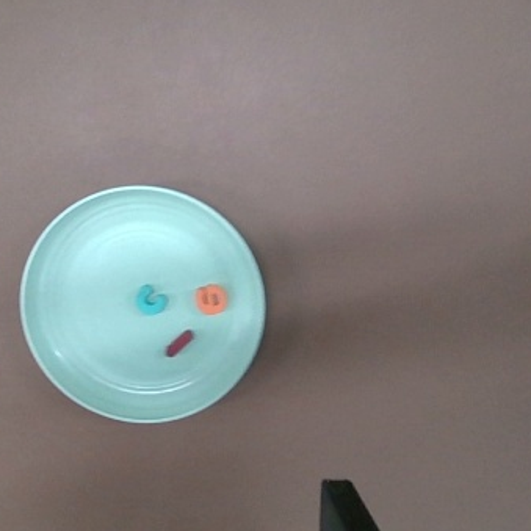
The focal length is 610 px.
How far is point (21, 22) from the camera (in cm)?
48.2
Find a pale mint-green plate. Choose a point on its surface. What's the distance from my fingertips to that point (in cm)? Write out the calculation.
Where the fingertips would meet: at (143, 493), depth ≈ 16.4 cm
Pale mint-green plate: at (126, 240), depth ≈ 50.3 cm
Ahead = object depth − fingertip depth = 50.3 − 16.4 = 33.9 cm
Right of the fingertips ≈ -3.6 cm
Down from the fingertips ≈ -8.1 cm
Total distance = √(ahead² + right² + down²) = √(33.9² + (-3.6)² + (-8.1)²) = 35.0 cm
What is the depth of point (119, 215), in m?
0.50
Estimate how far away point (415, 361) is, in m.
0.51
